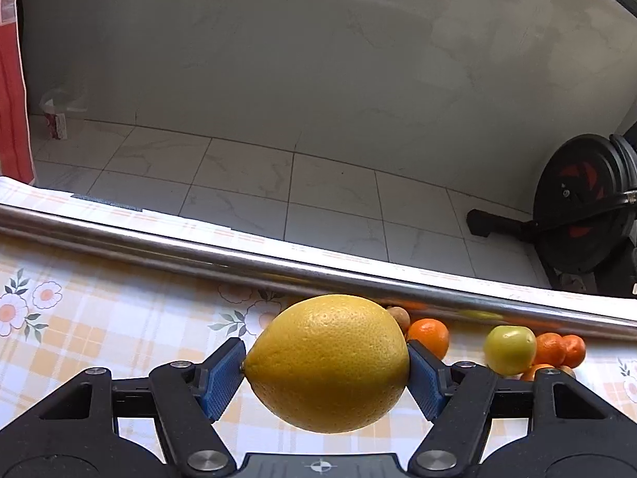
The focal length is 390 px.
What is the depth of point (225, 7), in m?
0.953
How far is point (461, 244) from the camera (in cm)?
123.5
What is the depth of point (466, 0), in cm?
91.7
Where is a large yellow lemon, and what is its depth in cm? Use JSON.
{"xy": [330, 363], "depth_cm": 11.8}
